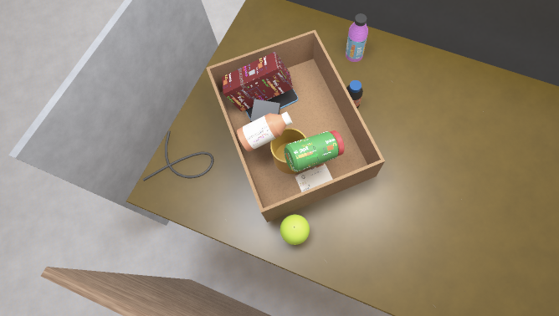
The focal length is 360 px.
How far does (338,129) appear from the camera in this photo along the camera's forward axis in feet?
3.195

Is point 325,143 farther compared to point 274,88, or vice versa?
point 274,88

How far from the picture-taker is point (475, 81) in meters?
0.993

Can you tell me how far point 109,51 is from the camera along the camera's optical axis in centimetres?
104.2

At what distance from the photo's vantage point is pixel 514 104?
37.77 inches

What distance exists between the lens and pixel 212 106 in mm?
1030

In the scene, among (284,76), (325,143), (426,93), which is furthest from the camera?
(426,93)

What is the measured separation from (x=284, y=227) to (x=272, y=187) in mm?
129

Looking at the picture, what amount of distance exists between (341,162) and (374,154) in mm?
118

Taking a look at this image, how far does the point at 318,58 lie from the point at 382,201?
1.396ft

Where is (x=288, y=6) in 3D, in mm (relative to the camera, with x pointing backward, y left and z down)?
(-1132, -28, -477)

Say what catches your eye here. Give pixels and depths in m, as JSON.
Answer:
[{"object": "jar", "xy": [314, 150], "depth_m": 0.800}, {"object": "card", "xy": [313, 177], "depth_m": 0.933}, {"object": "bottle", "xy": [263, 130], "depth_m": 0.838}]

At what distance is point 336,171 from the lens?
3.064 ft

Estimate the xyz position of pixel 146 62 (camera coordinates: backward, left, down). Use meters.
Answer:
(-1.204, 0.427, -0.309)

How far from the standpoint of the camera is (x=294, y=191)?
0.926 m

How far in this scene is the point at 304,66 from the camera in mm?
1049

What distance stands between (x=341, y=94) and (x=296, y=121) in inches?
5.76

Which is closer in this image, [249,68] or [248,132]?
[248,132]
